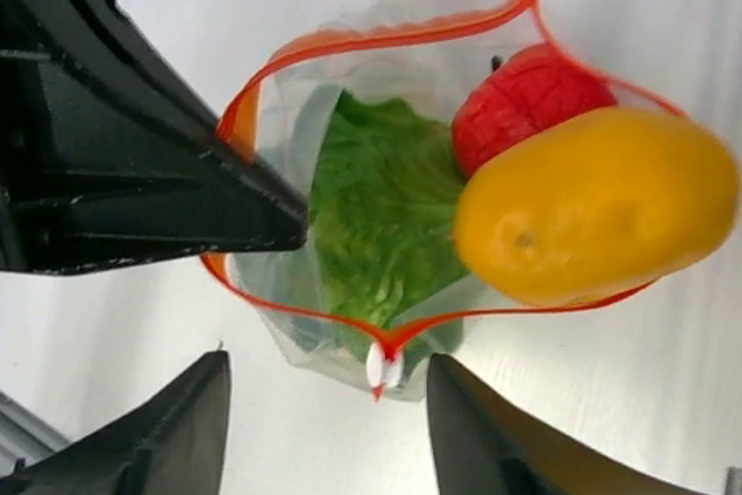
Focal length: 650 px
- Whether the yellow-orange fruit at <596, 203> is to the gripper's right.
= yes
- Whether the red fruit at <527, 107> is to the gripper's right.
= yes
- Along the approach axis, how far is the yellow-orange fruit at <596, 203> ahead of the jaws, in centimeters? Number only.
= 5.4
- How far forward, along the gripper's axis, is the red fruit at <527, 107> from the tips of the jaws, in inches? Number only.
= 4.9
